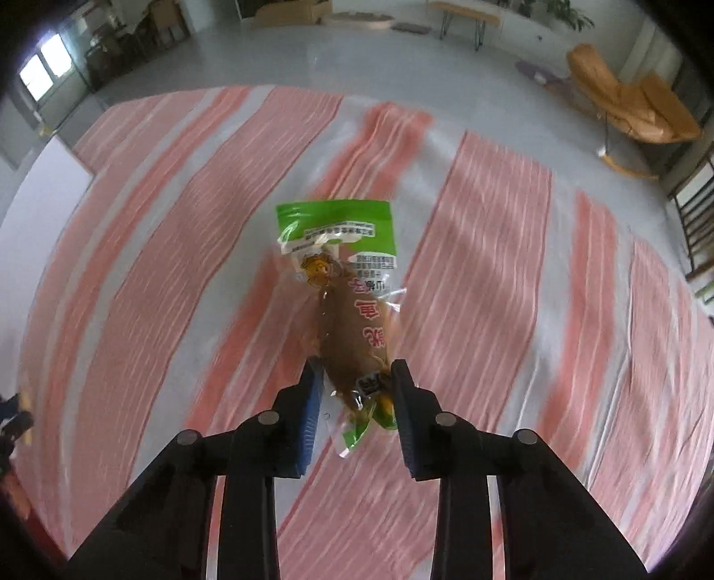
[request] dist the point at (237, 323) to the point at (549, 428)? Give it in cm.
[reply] 17.1cm
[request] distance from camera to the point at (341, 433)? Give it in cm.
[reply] 10.6cm
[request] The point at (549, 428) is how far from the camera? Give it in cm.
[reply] 10.5cm
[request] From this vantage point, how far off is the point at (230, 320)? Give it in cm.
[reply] 13.1cm
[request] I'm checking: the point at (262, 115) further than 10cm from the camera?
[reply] Yep
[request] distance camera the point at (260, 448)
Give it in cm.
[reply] 6.3cm
